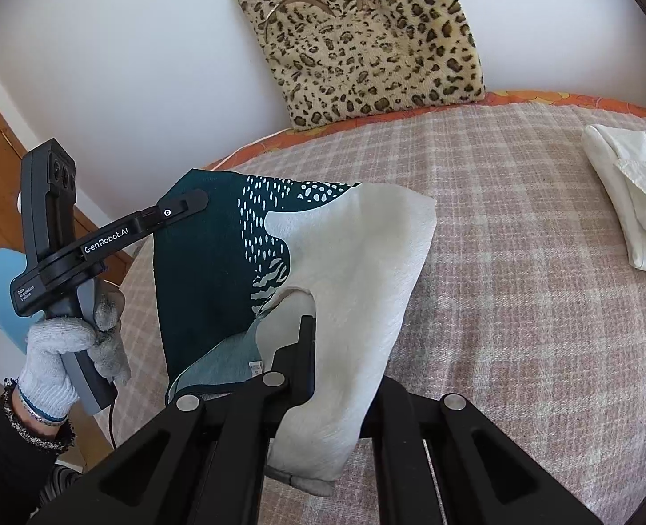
Q1. How far are the surface at (133, 226) and the surface at (253, 38) from each other (centimetres)?
A1. About 51.6cm

Q2. Would the surface at (356, 372) be more than 5cm from the camera in this shot? True or false?
A2. True

Q3. So how far away from us is the surface at (398, 143) in this picture (centimetres)?
A3. About 32.5cm

Q4. Checking: how far is the surface at (253, 38) from my camera right now (centimetres)?
A4. About 40.5cm

Q5. Okay, the surface at (133, 226) versus the surface at (439, 132): which one's closer to the camera?
A5. The surface at (133, 226)

Q6. depth from camera for the surface at (472, 323)
Give it in centimetres.
A6. About 16.4cm

Q7. Is distance camera to the surface at (151, 375) smaller than 47cm? True or false?
A7. True

